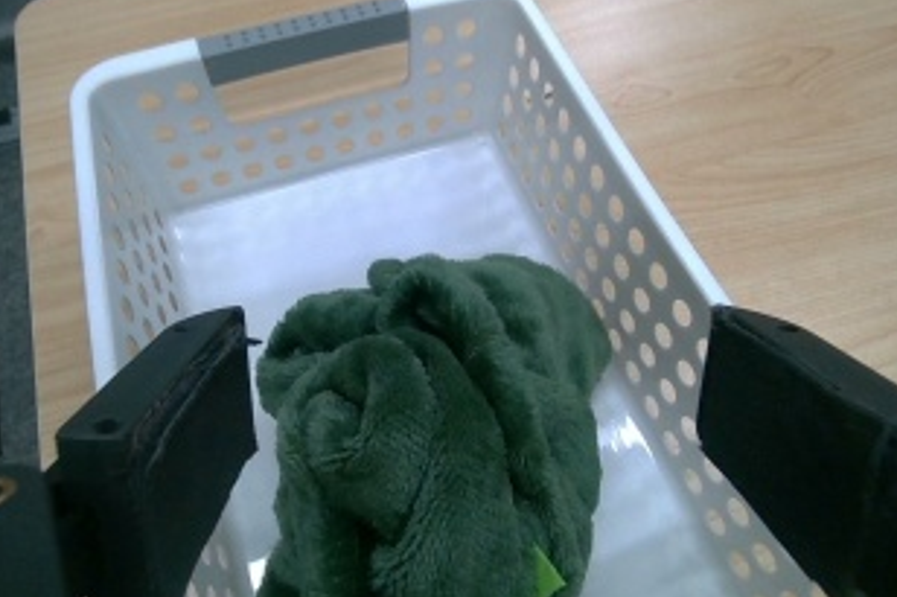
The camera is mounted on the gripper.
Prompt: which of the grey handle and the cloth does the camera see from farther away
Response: The grey handle.

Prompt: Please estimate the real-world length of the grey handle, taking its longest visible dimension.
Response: 79 mm.

